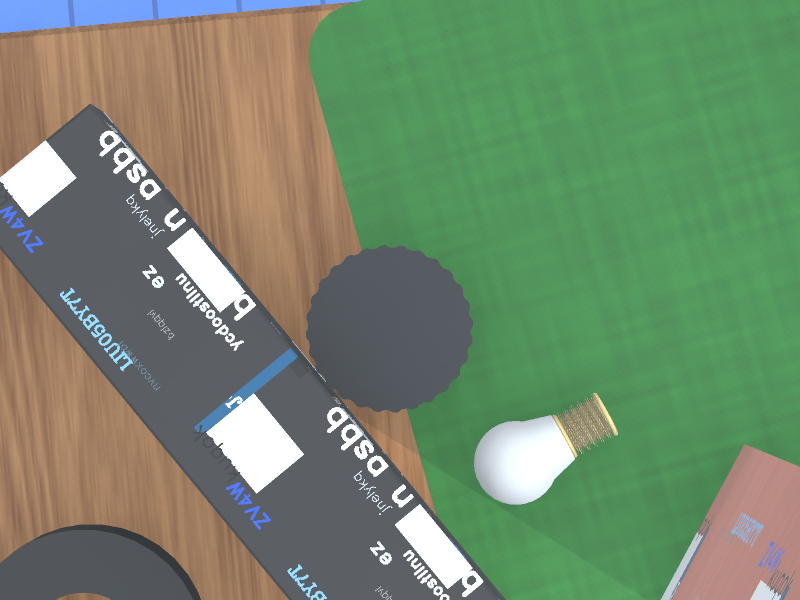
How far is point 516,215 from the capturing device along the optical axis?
774 millimetres

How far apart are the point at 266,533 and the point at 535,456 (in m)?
0.078

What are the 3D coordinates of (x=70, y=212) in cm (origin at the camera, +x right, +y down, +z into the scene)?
(-8.9, -2.4, 73.5)

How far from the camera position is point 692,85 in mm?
774

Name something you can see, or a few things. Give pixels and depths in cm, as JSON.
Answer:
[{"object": "bulb", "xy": [537, 451], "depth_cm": 75.3}]

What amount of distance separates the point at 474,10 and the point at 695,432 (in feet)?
0.442

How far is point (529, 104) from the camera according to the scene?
2.539ft

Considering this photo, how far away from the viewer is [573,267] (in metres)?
0.774

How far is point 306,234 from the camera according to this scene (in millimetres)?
774

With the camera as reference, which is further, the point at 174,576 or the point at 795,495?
the point at 174,576

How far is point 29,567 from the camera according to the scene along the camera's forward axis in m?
0.755

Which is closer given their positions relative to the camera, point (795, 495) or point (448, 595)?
point (795, 495)

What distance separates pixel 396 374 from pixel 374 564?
0.179 feet

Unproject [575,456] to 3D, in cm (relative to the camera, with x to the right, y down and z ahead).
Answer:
(4.9, 4.3, 76.0)

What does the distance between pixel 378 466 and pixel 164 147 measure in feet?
0.373

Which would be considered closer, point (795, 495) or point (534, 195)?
point (795, 495)

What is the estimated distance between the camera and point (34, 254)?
0.735m

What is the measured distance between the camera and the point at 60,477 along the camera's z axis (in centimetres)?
77.4
